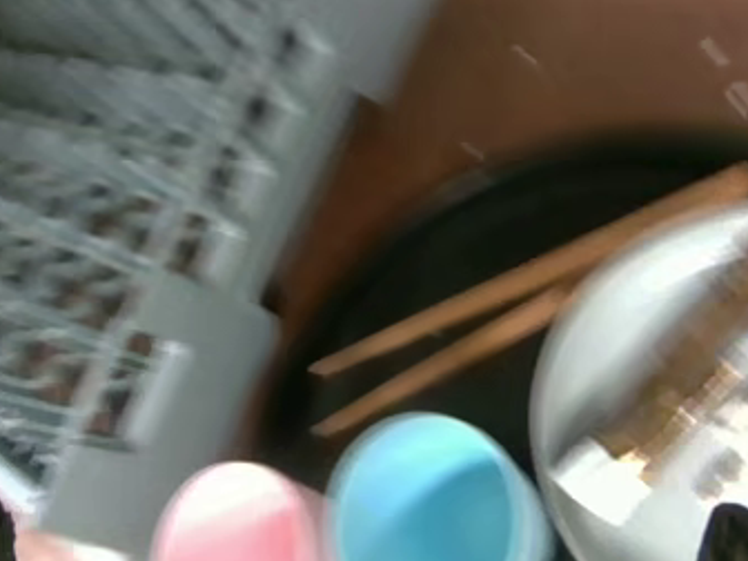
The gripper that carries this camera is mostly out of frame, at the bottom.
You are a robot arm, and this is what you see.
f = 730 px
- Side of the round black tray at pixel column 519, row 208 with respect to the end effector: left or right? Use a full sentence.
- With respect to the fingers, the round black tray at pixel column 519, row 208 is located on the right.
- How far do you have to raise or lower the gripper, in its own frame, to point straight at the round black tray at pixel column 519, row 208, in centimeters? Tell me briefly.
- You'd move 5.8 cm down.
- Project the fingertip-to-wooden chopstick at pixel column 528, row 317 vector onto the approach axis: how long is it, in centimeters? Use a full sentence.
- The along-axis distance from the fingertips to the wooden chopstick at pixel column 528, row 317 works out to 24.9 cm.
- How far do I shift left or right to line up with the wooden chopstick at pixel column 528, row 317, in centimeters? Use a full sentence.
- For the fingers to line up with the wooden chopstick at pixel column 528, row 317, the hand should shift 8.6 cm right.
